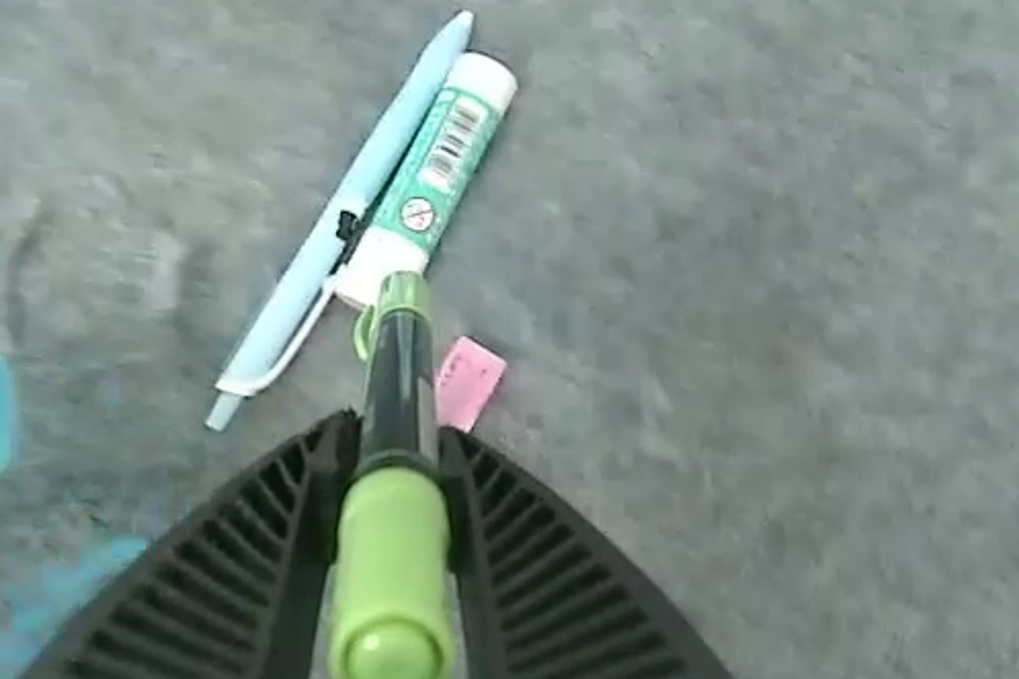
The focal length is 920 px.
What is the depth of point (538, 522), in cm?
11.2
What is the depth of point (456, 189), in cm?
26.2
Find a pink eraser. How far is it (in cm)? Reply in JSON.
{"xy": [470, 374], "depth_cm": 25.7}
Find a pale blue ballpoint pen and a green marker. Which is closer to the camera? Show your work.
Pale blue ballpoint pen: pixel (292, 308), depth ~ 25.8 cm
Green marker: pixel (392, 641), depth ~ 9.4 cm
Comparison: 9.4 < 25.8
Answer: green marker
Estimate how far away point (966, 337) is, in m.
0.291
